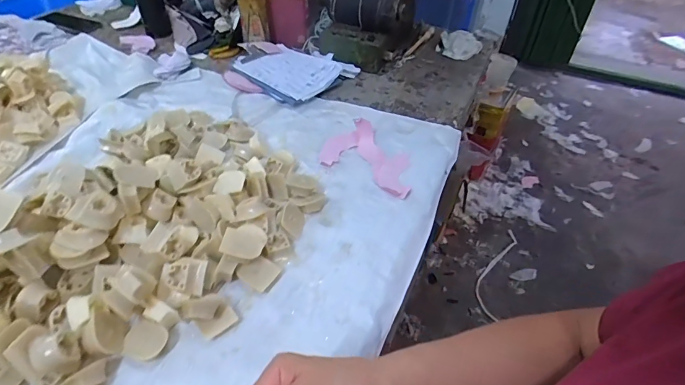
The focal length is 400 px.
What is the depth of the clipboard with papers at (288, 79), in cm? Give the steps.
Endpoints: (239, 58), (355, 76)
Physical size ≈ 26.3 cm
Apparent size = √((355 - 239)² + (76 - 58)²) = 117 px
Depth = focal length · physical size / apparent size = 400 · 26.3 / 117 = 89.9 cm
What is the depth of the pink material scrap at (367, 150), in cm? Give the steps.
Endpoints: (321, 150), (410, 189)
Physical size ≈ 16.8 cm
Apparent size = √((410 - 321)² + (189 - 150)²) = 97 px
Depth = focal length · physical size / apparent size = 400 · 16.8 / 97 = 69.3 cm
